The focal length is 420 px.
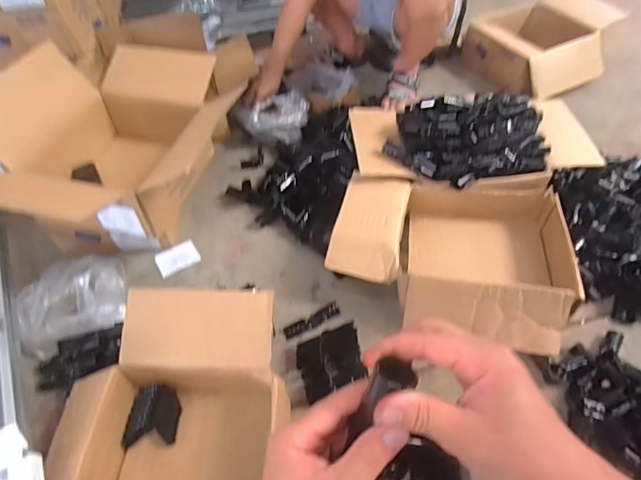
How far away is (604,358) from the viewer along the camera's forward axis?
753 millimetres

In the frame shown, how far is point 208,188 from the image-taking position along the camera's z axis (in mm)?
1188

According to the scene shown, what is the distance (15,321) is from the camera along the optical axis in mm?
856

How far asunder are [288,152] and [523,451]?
39.47 inches

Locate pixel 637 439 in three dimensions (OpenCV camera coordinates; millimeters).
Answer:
(513, 323, 673)

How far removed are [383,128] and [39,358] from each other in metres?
0.94

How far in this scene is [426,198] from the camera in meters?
0.97

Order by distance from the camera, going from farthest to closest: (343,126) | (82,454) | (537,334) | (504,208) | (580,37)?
1. (580,37)
2. (343,126)
3. (504,208)
4. (537,334)
5. (82,454)

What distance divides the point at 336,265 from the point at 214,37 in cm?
115.6

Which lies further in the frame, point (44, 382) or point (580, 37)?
point (580, 37)

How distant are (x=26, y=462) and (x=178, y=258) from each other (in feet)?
1.65

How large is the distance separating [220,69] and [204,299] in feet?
2.75

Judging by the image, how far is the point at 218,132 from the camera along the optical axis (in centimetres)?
124.3

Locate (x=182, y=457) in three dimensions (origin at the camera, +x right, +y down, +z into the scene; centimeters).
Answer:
(-24.7, 38.9, 74.5)

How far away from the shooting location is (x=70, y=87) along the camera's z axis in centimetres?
101.5

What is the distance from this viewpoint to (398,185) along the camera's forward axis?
93.3 cm

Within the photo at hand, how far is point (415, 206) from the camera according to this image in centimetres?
97.8

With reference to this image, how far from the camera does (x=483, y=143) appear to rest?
97.2cm

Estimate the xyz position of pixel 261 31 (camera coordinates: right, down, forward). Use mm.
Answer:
(-244, -867, 1729)

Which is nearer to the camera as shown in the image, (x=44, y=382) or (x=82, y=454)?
(x=82, y=454)

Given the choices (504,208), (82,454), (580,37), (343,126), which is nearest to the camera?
(82,454)

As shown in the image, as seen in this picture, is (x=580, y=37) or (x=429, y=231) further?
(x=580, y=37)

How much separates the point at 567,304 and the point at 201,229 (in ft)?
2.70
